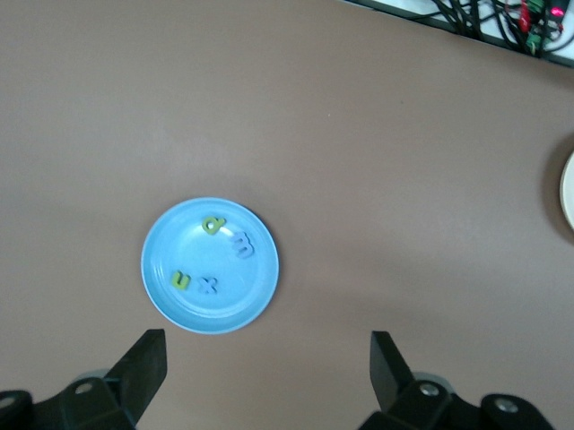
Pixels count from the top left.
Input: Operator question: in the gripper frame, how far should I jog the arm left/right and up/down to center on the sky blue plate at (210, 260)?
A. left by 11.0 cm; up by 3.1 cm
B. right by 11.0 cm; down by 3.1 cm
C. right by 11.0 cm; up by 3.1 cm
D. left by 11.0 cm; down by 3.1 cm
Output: D
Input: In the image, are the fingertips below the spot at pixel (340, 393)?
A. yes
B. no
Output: B
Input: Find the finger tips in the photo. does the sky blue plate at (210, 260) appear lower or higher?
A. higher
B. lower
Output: A
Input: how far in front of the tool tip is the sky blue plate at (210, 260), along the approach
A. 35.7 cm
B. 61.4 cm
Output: A
